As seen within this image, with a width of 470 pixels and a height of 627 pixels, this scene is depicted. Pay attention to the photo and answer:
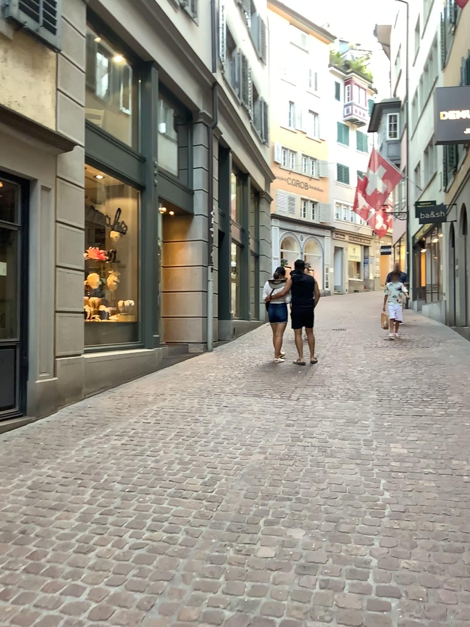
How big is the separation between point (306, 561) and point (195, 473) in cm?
130

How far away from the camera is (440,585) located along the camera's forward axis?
2.23 m

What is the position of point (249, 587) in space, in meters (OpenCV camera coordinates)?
(0.07, 1.21, 2.24)

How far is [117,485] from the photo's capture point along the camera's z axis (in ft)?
11.1

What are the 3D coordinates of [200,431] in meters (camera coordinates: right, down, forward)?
(-0.29, 1.08, 4.54)

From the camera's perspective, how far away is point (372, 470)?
11.6 feet

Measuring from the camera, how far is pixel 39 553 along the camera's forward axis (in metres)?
2.55

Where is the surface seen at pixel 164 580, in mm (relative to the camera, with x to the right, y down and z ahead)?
(-311, 1215, 2316)

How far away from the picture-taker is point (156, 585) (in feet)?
7.48

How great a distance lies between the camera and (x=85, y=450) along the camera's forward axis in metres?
4.04

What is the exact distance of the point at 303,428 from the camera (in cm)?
456

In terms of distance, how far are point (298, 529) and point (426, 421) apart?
7.74 feet

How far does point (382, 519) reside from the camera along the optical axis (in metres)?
2.82

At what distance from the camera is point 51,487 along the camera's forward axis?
3.36 metres
